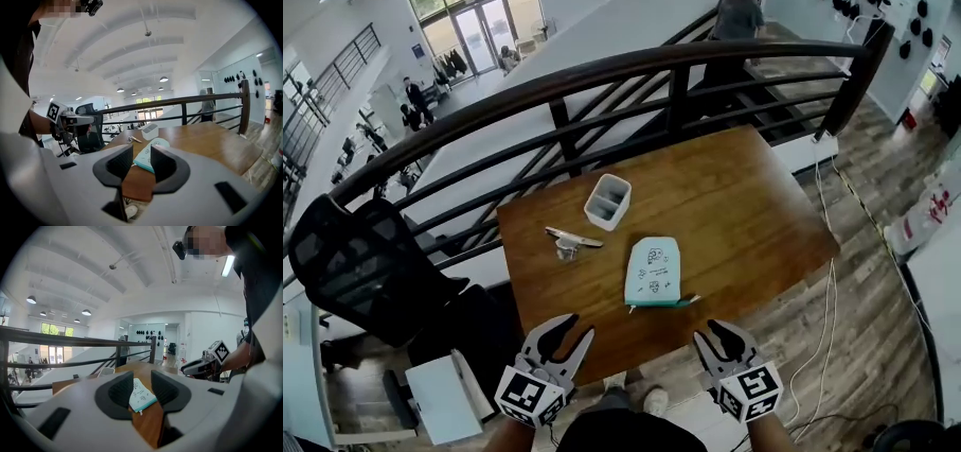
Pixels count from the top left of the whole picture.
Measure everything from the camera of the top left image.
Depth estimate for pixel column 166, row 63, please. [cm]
Looks like 371.8 cm.
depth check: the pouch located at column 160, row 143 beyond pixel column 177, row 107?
no
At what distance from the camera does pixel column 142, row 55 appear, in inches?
Approximately 120.3 in.
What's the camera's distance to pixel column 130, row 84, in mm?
It's roughly 6058 mm from the lens.
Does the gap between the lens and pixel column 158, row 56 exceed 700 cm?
no
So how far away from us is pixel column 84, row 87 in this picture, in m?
The camera is 3.377 m from pixel column 84, row 87.
